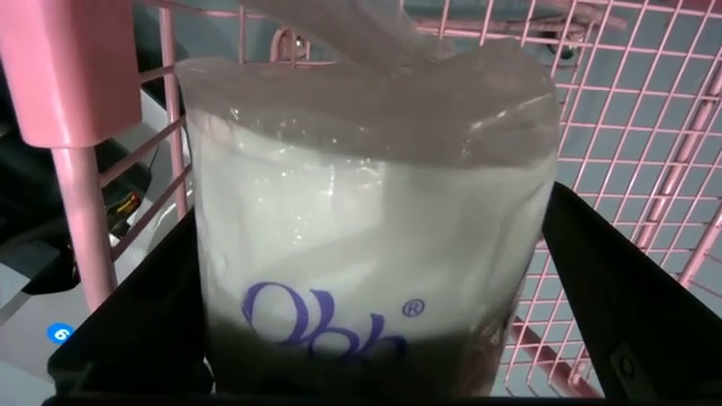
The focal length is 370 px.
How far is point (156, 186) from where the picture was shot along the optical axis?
1.883ft

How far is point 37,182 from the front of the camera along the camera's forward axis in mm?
562

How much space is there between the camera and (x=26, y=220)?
593 mm

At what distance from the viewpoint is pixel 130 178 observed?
1.889 feet

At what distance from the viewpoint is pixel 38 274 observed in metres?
0.711

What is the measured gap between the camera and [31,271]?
2.368 feet

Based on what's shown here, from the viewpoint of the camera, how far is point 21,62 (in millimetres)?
77

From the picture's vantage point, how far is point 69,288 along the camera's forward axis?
0.652 metres

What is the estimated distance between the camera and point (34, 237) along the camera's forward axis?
61.4 cm
